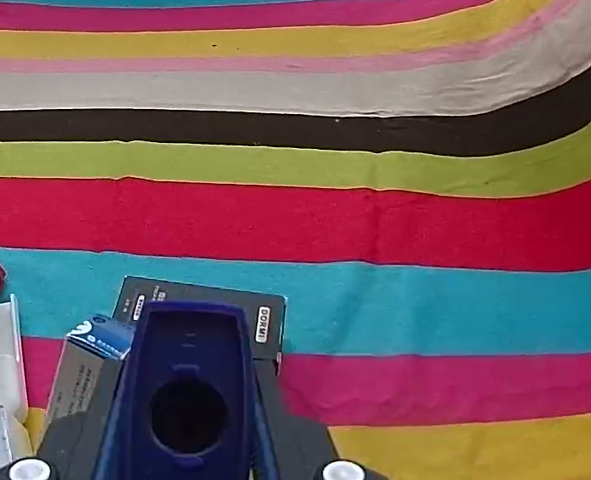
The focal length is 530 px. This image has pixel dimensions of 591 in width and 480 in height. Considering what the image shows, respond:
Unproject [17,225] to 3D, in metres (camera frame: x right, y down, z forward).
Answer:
(-0.188, -0.010, 0.321)

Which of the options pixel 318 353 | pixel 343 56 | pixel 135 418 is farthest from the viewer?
pixel 343 56

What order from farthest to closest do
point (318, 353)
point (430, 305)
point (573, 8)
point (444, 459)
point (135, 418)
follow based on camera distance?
1. point (573, 8)
2. point (430, 305)
3. point (318, 353)
4. point (444, 459)
5. point (135, 418)

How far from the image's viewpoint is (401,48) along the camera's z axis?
1.582 feet

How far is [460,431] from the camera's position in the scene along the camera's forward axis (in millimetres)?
266

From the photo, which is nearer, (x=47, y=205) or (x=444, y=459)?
(x=444, y=459)

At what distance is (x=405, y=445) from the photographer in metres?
0.259

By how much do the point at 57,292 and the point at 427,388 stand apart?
0.738 feet

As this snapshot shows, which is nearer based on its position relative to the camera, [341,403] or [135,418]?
[135,418]

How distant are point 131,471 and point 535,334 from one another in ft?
0.948

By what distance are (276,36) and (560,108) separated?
27.9 centimetres

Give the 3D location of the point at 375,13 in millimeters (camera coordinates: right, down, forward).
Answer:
(91, -234, 510)

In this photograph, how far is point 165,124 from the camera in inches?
15.93

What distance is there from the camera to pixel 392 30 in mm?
497

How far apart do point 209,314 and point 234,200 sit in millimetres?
252

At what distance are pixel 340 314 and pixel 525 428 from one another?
0.435 ft

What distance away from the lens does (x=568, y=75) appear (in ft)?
1.280

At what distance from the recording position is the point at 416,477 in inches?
9.76

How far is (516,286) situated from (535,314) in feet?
0.078

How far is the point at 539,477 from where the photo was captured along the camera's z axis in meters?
0.252

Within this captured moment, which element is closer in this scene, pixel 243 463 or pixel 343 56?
pixel 243 463

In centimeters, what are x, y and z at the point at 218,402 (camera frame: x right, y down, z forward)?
(-1.5, 3.4, 10.4)

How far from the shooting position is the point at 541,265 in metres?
0.350
